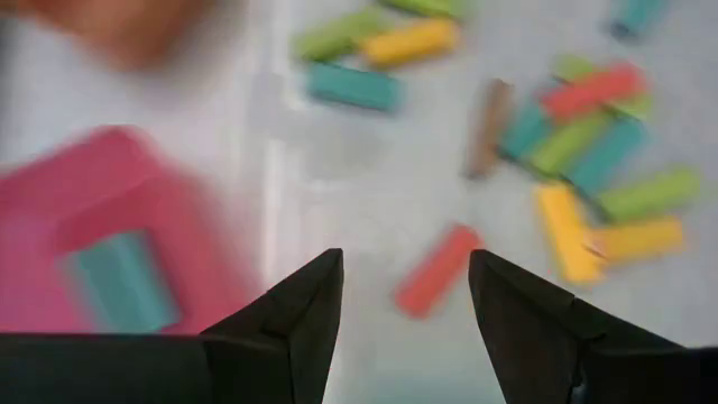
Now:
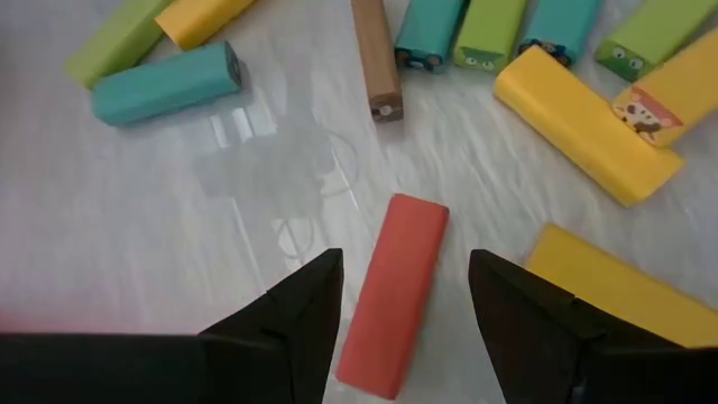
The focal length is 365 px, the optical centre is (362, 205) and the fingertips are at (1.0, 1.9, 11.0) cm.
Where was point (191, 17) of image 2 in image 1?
[386, 51]
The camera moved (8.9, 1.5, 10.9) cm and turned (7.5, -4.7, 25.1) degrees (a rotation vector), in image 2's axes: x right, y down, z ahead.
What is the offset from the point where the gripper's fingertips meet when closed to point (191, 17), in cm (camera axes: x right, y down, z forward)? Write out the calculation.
Same point in image 1: (386, 51)
Lens distortion: small
Corrected for the turn = (386, 51) rotated by (-7.5, 4.7, -25.1) degrees = (359, 101)
Shift in x = 359 - 191 = 168 px
Pixels from centre = 359 - 362 = -3 px
Depth = (focal length × move right - pixels from centre × move ahead) / shift = (365 × 8.9 - (-3) × 10.9) / 168 = (3248.5 - (-32.7)) / 168 = 3281.2 / 168 = 19.5 cm
Right of the camera ≈ -9.3 cm
Down from the camera ≈ -10.2 cm
Offset = (right, down, depth) - fingertips = (-9.3, -10.2, 19.5) - (1.0, 1.9, 11.0) = (-10.3, -12.1, 8.5) cm
Between the fingers? no
